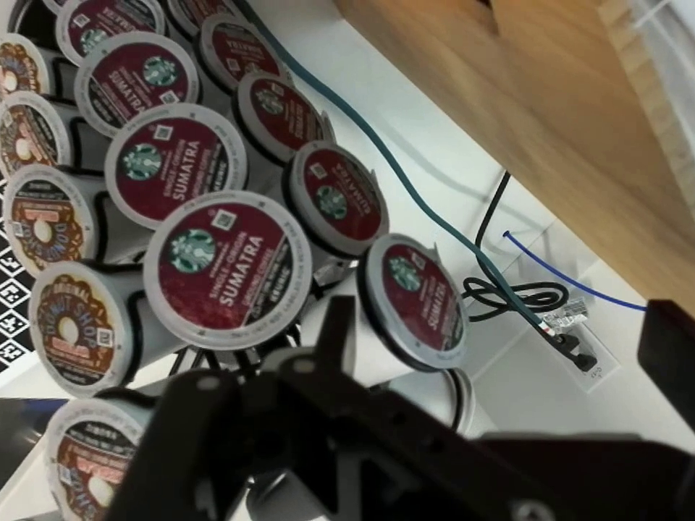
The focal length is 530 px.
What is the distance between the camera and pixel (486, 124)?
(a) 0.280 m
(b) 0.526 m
a
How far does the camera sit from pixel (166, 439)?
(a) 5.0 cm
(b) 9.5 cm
b
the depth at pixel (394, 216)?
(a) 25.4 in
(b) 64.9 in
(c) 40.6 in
a
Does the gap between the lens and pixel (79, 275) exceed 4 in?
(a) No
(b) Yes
b
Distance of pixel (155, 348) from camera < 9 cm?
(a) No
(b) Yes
a
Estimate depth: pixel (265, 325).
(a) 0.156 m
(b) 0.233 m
a
